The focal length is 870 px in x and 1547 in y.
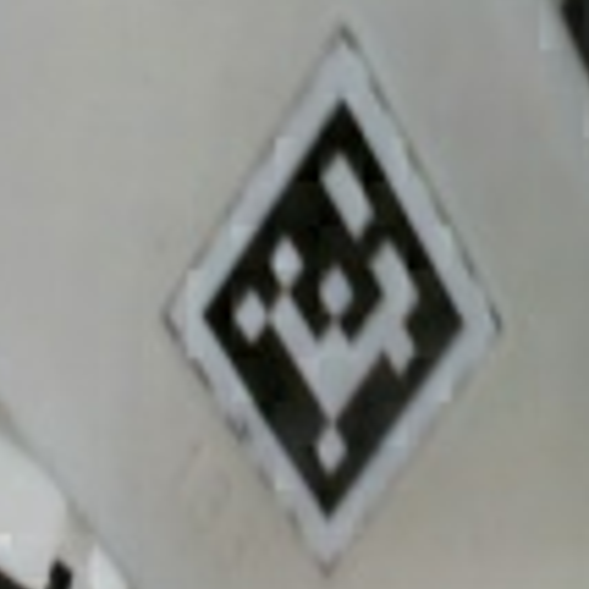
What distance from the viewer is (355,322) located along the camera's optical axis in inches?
3.52

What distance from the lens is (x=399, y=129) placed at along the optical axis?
8.4cm

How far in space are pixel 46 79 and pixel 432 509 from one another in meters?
0.047

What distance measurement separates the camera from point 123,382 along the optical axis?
90 mm

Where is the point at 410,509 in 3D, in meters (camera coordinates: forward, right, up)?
(0.095, 0.013, -0.013)

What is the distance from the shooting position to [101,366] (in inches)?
3.54

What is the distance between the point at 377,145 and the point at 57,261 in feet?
0.104

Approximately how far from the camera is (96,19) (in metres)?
0.081

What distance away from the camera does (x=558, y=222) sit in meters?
0.087

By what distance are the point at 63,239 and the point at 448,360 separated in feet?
0.129

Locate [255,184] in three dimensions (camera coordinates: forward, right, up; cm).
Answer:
(8.5, -0.4, 0.6)

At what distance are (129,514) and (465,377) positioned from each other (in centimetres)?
3.6

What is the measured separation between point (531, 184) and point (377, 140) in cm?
1.6

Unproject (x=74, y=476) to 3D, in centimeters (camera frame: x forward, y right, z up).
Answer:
(9.3, -2.2, -1.0)

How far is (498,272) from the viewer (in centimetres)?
8.8

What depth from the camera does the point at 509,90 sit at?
0.083m

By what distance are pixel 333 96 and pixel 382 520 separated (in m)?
0.028

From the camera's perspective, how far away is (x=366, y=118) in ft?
0.275
